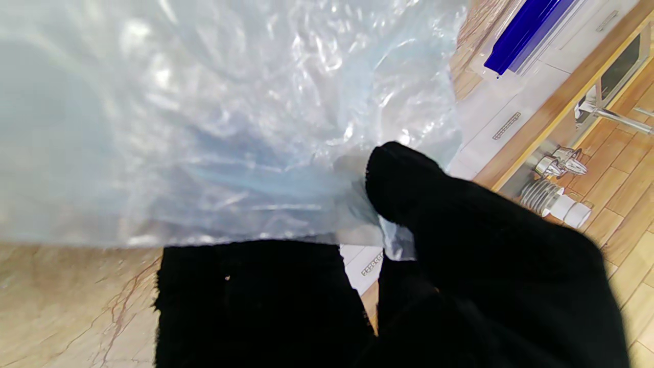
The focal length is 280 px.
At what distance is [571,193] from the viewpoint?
1.522 feet

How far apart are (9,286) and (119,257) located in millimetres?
50

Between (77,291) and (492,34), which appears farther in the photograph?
(492,34)

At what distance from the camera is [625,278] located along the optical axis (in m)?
0.395

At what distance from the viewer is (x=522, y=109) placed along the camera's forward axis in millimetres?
546

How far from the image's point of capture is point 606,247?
0.419 metres

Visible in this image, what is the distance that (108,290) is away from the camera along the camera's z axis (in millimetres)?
199

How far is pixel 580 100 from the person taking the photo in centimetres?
53.5

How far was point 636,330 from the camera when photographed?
0.366 m

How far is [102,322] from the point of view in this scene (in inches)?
8.75

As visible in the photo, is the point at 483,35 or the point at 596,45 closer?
the point at 483,35

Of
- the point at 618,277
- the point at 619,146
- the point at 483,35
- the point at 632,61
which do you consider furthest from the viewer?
the point at 632,61

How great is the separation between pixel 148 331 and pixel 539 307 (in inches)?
14.09

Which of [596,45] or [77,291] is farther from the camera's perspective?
[596,45]

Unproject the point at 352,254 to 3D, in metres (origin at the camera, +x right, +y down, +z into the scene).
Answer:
(0.045, 0.121, 0.478)

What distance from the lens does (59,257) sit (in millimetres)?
150

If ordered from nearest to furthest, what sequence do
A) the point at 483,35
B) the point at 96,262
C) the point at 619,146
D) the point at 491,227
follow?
the point at 491,227 → the point at 96,262 → the point at 483,35 → the point at 619,146

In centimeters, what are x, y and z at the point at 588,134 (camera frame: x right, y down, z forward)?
(48.0, -8.9, 50.3)

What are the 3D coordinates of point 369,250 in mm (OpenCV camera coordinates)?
(74, 115, 478)

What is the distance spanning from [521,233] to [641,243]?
56.8 cm

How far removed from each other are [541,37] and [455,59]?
14.0 cm

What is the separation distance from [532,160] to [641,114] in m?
0.227
